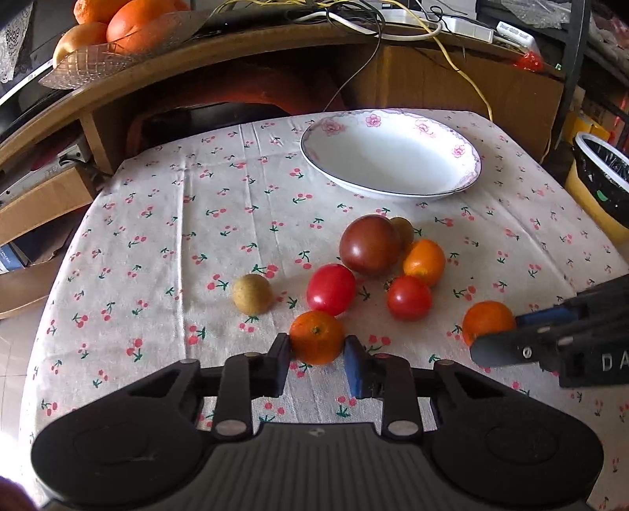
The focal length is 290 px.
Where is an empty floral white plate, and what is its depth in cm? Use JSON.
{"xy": [393, 157], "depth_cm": 29.9}
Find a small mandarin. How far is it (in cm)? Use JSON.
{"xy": [317, 337], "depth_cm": 14.9}
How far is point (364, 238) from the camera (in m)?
0.182
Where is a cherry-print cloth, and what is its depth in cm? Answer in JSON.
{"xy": [177, 235], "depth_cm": 23.5}
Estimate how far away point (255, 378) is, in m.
0.103
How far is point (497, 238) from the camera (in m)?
0.225
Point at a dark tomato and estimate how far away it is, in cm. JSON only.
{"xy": [369, 244], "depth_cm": 18.1}
